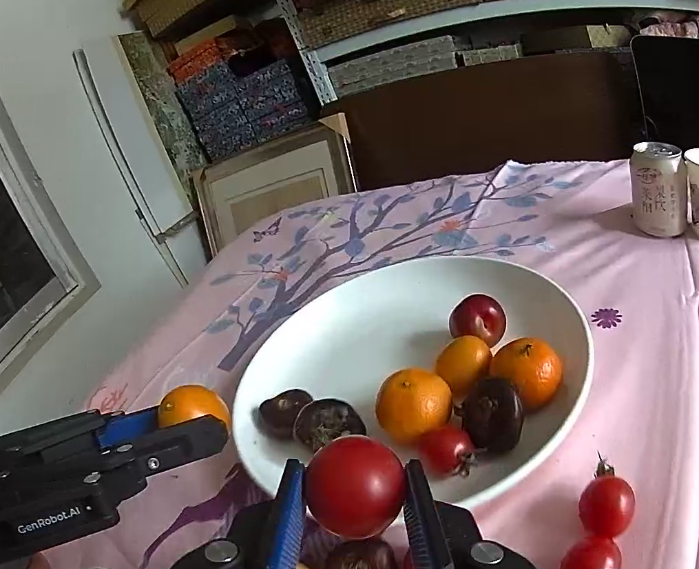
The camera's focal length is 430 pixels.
Give the depth of the spot at pixel 308,345 relative to the camera. Measure in centimeters. Return JSON. Answer: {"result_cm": 36.8}
Checking: how far is the spot at pixel 308,345 from the spot at pixel 88,72 (centimeters)? Return JSON. Answer: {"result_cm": 148.9}
I need to know: is the spot at pixel 615,387 nearer the camera than the spot at pixel 88,72 is? Return JSON. Answer: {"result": true}
How far does the camera sit from the spot at pixel 211,103 (centimeters)? Return JSON. Answer: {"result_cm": 150.5}
Can you measure the spot at pixel 615,387 to the spot at pixel 509,537 (centimeters)? Return JSON. Answer: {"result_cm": 12.5}
Compute the depth of the spot at pixel 509,537 in camera coordinates. Measure in centimeters. Return JSON. Answer: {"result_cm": 18.0}
what is distance of the spot at pixel 321,254 to the camera
Measure in centimeters. Return JSON. Answer: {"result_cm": 56.1}
Determine whether the spot at pixel 101,185 is positioned at a distance of less than 60 cm from the camera. Return JSON. Answer: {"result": false}
